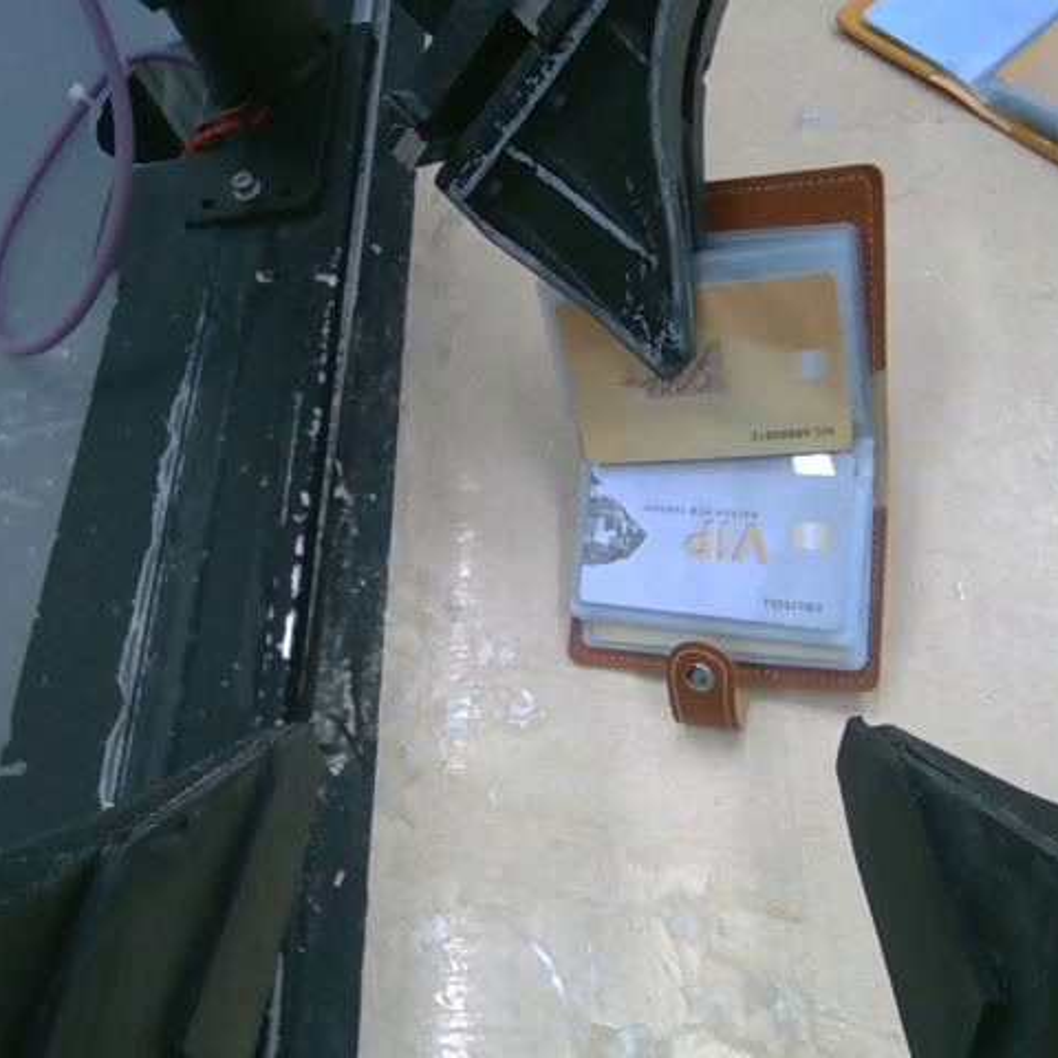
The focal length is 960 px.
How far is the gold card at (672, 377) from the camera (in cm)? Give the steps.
Actual size: about 8.6 cm
Opposite edges: (570, 389), (846, 359)
Size in the image = sqrt((846 - 570)^2 + (389 - 359)^2) = 278 px
Distance from the camera = focal length * actual size / size in the image = 960 * 8.6 / 278 = 29.7 cm
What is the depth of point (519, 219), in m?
0.270
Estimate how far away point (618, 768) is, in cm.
31.7
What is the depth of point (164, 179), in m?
0.475
